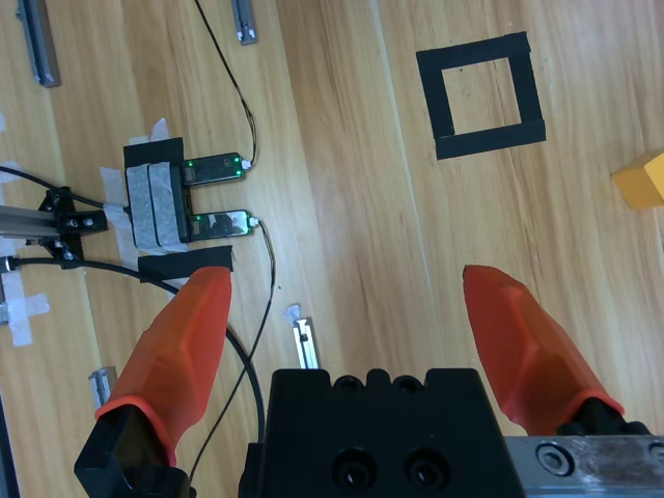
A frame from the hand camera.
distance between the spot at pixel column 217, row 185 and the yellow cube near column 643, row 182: 37.1 cm.
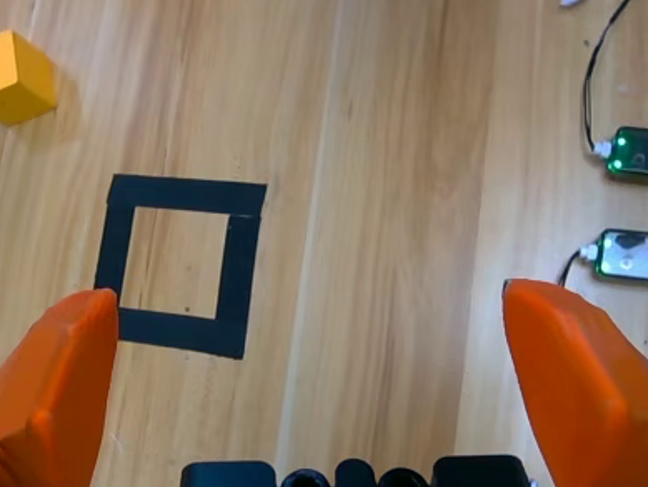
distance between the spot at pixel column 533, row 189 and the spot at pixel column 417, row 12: 12.3 cm.
